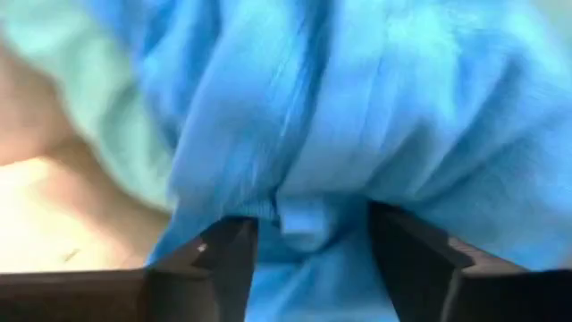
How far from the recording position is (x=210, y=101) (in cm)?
7.2

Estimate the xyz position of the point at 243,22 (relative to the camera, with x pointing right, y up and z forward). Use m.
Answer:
(-0.011, 0.033, 0.069)

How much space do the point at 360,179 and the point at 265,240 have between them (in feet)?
0.119

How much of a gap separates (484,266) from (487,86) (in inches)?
1.78

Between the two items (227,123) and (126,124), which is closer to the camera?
(227,123)

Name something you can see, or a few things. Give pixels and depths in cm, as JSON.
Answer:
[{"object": "teal garment", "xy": [357, 117], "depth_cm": 7.3}, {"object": "cloth", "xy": [304, 219], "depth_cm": 8.6}]

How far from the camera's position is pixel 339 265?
96mm

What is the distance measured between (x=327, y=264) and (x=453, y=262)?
0.140ft

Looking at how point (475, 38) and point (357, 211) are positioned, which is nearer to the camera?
point (475, 38)

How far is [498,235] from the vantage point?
0.083 meters

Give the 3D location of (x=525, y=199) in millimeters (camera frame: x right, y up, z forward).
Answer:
(63, -10, 78)

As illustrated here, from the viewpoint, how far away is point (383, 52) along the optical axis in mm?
71

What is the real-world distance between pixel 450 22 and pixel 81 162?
186 mm

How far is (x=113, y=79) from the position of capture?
0.101m

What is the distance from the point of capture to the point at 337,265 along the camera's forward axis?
0.316 ft

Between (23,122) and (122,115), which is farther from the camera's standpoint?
(23,122)

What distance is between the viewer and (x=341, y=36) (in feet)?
0.228

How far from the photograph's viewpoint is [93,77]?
0.340ft
